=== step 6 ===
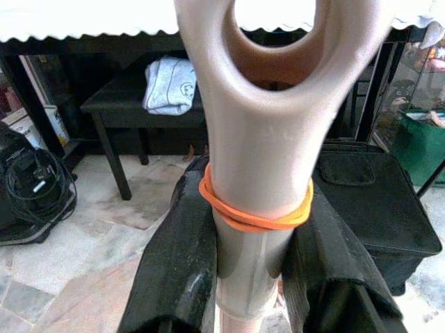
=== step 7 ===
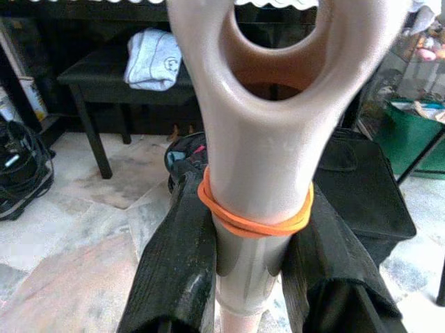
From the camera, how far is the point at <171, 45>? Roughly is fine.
85 cm
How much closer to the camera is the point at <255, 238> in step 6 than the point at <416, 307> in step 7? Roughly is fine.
72 cm
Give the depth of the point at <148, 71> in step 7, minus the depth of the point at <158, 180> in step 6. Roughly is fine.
-45 cm
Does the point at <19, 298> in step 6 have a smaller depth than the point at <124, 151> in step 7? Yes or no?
yes
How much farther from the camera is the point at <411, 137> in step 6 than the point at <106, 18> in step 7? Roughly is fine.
31 cm
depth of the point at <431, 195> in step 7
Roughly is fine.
110 cm
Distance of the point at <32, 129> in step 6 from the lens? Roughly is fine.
116 cm
